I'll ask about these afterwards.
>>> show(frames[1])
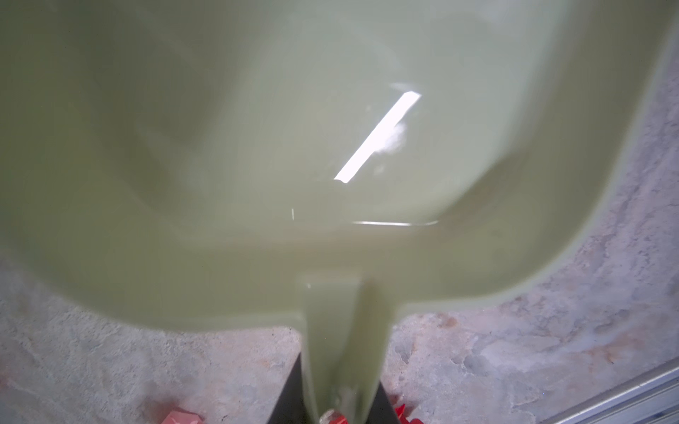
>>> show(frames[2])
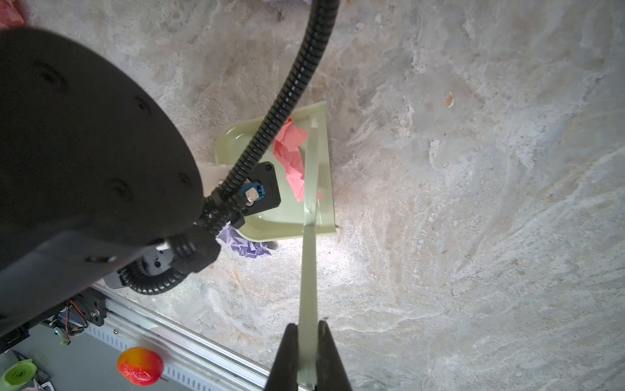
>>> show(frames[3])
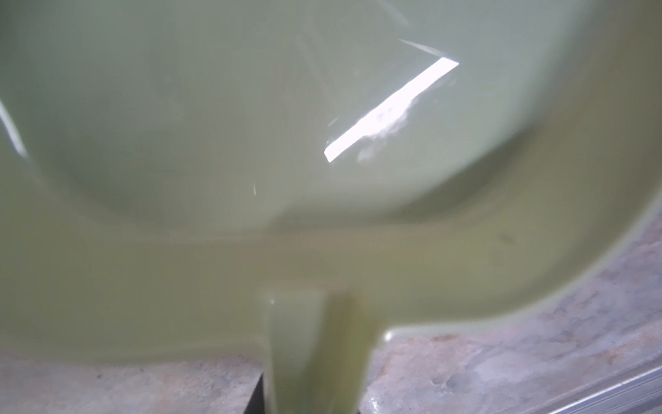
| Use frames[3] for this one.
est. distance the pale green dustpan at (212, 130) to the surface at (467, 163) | 64 mm. |
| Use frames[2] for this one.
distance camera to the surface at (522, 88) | 185 mm. |
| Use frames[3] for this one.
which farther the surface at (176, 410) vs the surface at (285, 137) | The surface at (176, 410). |
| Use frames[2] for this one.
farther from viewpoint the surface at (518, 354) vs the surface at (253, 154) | The surface at (518, 354). |
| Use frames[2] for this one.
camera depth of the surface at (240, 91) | 243 mm. |
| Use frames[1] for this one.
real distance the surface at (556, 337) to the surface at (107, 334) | 328 mm. |
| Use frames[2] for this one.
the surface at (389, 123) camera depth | 216 mm. |
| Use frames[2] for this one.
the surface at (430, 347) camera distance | 274 mm. |
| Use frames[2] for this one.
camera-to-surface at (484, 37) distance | 182 mm. |
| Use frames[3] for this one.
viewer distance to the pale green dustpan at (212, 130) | 62 mm. |
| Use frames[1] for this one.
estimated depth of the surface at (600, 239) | 138 mm. |
